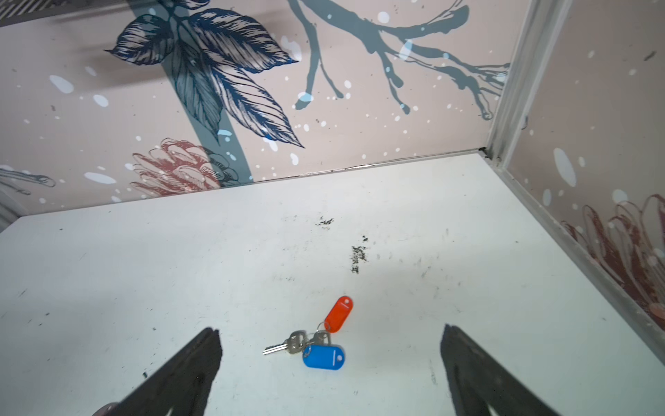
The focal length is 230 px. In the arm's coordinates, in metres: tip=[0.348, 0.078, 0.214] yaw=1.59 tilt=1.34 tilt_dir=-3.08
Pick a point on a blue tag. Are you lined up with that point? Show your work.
Blue tag: pixel (323, 356)
Going straight down, the gripper lands: below the picture
Offset right in the picture ≈ -0.037 m
Offset up in the picture ≈ 0.060 m
Picture right, in the arm's axes = (cos(yaw), sin(yaw)) = (cos(1.59), sin(1.59)) = (-0.019, 1.000)
Picture up, in the arm's axes = (-sin(yaw), cos(yaw)) = (-1.000, -0.019)
Move = offset right * picture right + offset up * picture up = -0.037 * (-0.019, 1.000) + 0.060 * (-1.000, -0.019) = (-0.059, -0.038) m
New position = tip + move = (0.348, 0.078) + (-0.059, -0.038) = (0.289, 0.040) m
Distance to move = sqrt((-0.059)^2 + (-0.038)^2) = 0.070 m
Lined up (within 0.02 m)? 0.070 >= 0.02, so no
